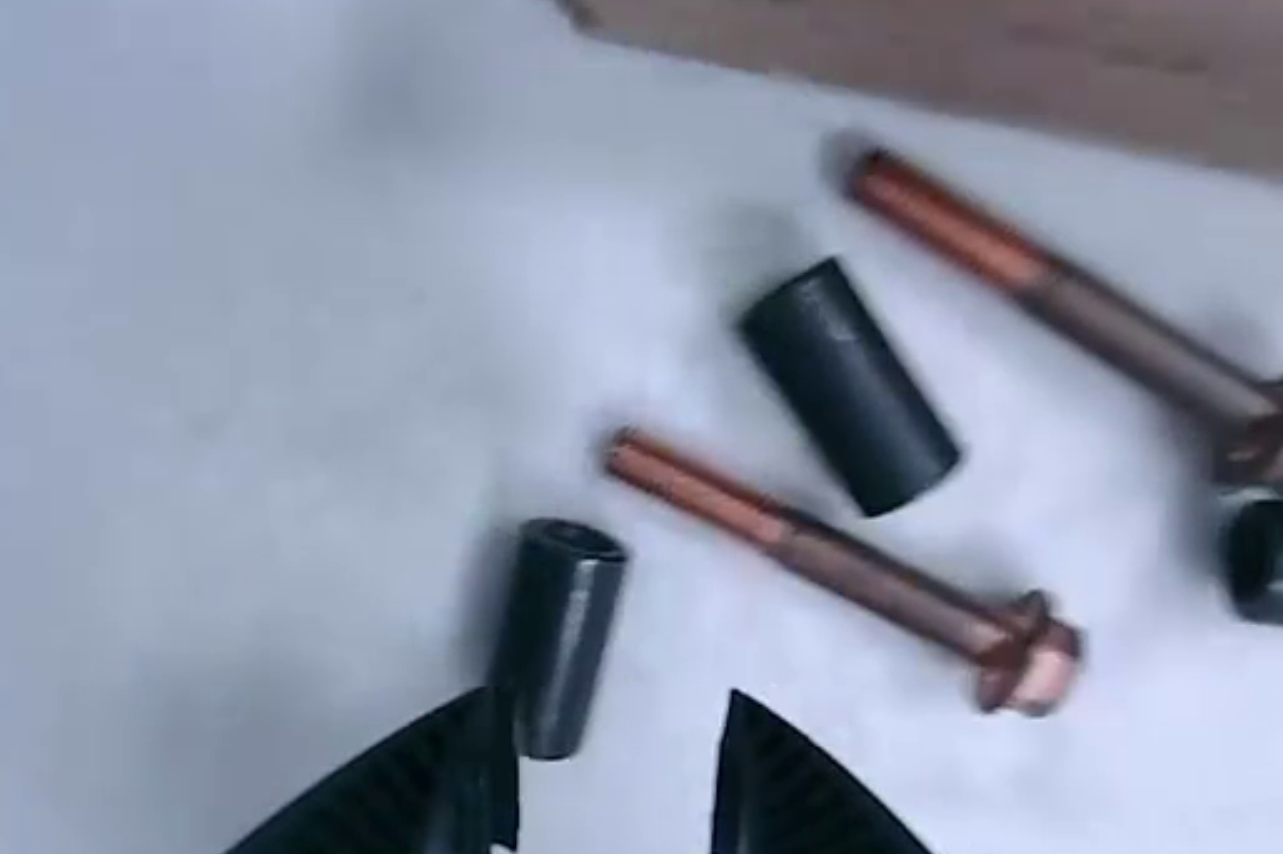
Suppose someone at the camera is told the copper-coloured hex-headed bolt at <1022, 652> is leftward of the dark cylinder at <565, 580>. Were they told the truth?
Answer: no
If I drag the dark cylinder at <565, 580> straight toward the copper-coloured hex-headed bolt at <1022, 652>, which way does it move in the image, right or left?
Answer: right
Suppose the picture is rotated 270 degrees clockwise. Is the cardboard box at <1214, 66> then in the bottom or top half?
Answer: top
